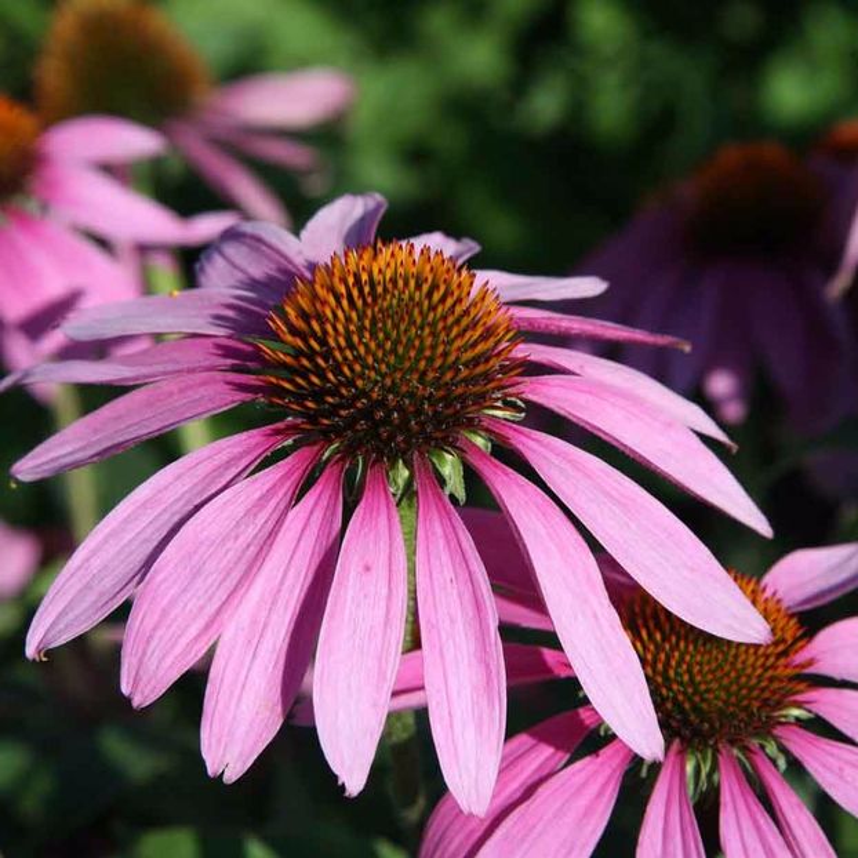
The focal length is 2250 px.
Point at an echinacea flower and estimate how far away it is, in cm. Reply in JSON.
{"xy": [371, 443], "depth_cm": 29.1}
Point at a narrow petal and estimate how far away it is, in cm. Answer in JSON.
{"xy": [460, 647], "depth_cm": 26.4}
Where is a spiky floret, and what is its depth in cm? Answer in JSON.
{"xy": [392, 352], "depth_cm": 29.9}
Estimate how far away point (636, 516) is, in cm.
27.8
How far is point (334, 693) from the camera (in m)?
0.259
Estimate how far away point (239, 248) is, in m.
0.328
